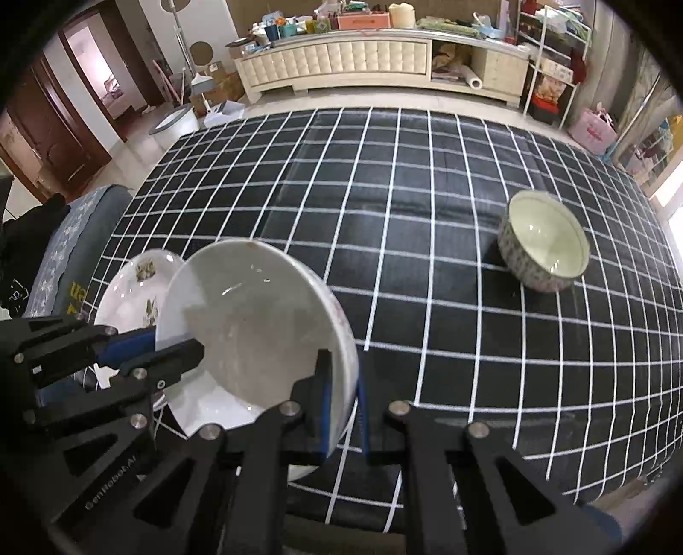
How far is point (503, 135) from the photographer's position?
1.056 ft

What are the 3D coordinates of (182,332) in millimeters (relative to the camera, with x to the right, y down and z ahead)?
(-88, 23, 123)

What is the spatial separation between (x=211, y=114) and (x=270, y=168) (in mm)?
1470

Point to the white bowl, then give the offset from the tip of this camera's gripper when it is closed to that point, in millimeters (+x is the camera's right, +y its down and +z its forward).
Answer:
(256,333), offset (-50, -11, 15)

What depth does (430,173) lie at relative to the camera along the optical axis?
296 mm

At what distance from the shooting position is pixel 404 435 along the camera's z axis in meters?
0.07

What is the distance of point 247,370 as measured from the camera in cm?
14.3

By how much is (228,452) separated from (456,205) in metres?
0.30

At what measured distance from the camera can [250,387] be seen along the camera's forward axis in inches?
5.56

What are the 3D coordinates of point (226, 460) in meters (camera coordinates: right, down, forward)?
(-0.034, 0.051, 0.060)

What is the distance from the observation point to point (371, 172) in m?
0.31

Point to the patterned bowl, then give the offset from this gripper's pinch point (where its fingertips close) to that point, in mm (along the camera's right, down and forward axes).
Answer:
(544,246), offset (226, -86, 95)

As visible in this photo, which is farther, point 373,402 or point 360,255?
point 360,255

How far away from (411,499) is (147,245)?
43.8cm

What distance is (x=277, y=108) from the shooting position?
1240 mm

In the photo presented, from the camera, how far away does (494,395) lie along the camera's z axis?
187 mm

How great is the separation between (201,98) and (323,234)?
1788 mm

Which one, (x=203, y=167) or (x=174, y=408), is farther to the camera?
(x=203, y=167)

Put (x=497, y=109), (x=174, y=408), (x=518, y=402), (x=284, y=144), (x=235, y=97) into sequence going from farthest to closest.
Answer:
1. (x=235, y=97)
2. (x=497, y=109)
3. (x=284, y=144)
4. (x=518, y=402)
5. (x=174, y=408)
